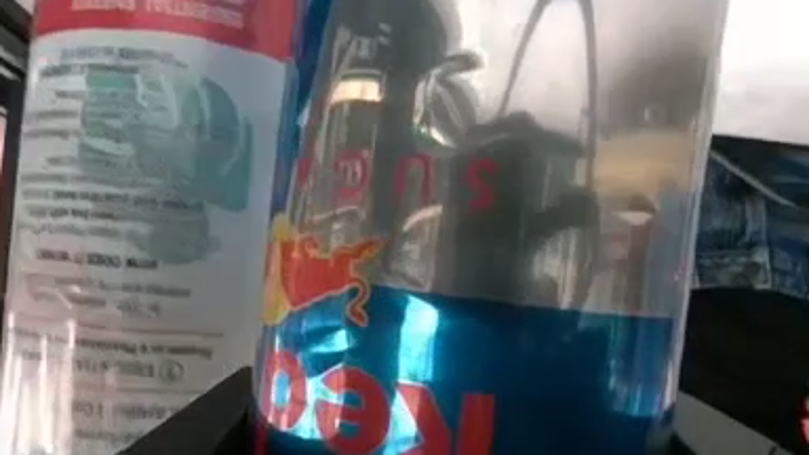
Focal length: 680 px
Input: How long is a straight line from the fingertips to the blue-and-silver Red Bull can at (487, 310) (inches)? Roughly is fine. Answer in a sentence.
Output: It measures 2 in.
